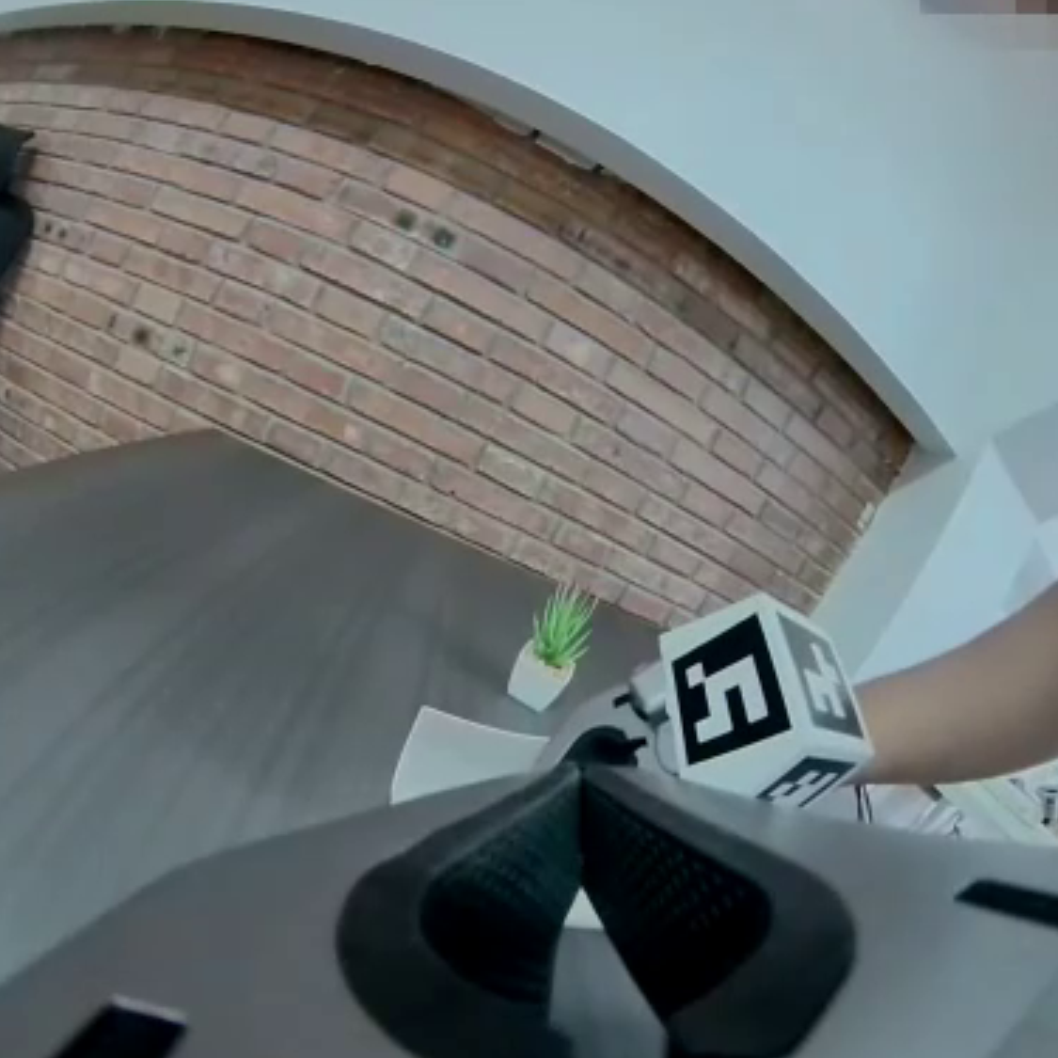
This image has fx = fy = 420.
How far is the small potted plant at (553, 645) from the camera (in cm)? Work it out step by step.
Physical size: about 11.9 cm
Edge pixels: (525, 704), (580, 593)
Size in the image = sqrt((580 - 525)^2 + (704 - 593)^2) = 124 px
Depth = focal length * physical size / size in the image = 420 * 11.9 / 124 = 40.3 cm
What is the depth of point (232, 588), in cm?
31.9
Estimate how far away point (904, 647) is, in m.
0.773
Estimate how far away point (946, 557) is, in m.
0.723
